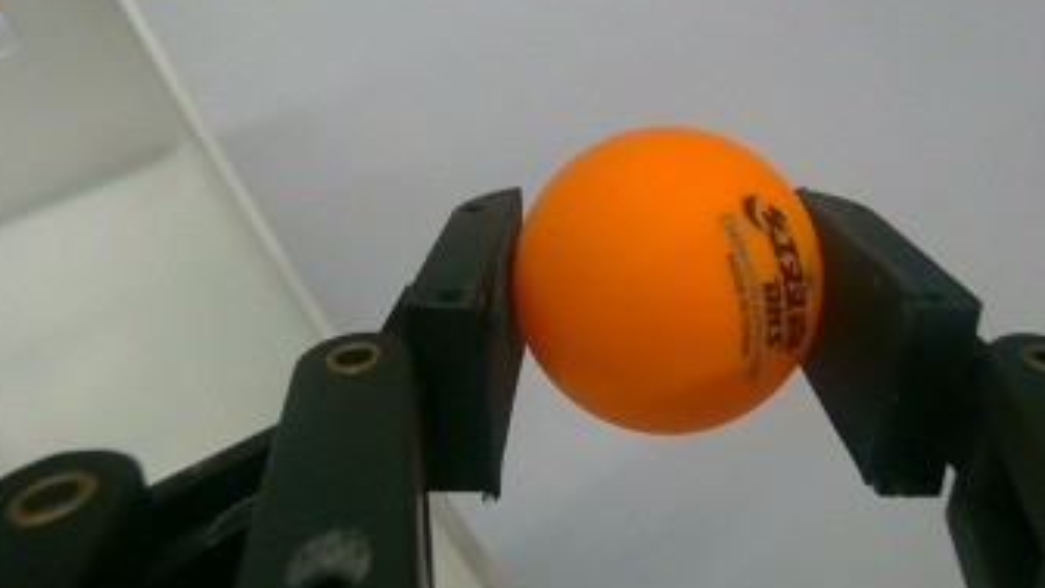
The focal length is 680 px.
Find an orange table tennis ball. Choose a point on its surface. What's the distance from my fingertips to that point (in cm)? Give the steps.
Where the fingertips would meet: at (648, 248), depth ~ 11.2 cm
Orange table tennis ball: at (667, 256), depth ~ 8.3 cm
Ahead = object depth - fingertip depth = 8.3 - 11.2 = -2.9 cm
Right of the fingertips ~ 0.0 cm
Down from the fingertips ~ 0.0 cm
Straight-line distance = sqrt(ahead**2 + right**2 + down**2) = sqrt((-2.9)**2 + 0.0**2 + 0.0**2) = 2.9 cm
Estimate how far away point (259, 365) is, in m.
0.215
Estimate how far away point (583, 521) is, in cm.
21.1
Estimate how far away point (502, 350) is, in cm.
8.5
